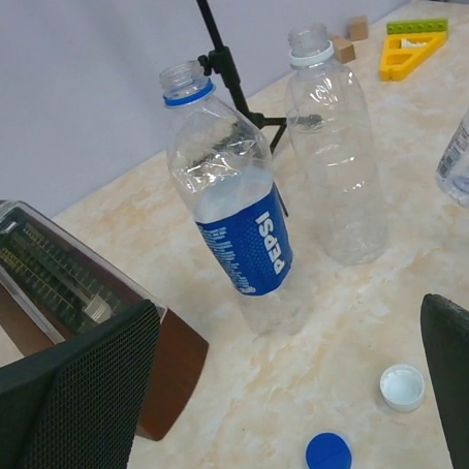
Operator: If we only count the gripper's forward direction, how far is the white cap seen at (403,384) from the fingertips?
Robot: 4.9 centimetres
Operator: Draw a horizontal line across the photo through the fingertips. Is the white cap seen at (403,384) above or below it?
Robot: below
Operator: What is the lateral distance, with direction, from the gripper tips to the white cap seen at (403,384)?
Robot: right 8.0 centimetres
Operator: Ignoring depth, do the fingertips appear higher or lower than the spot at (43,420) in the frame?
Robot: higher
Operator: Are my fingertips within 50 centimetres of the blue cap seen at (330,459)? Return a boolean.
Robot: true
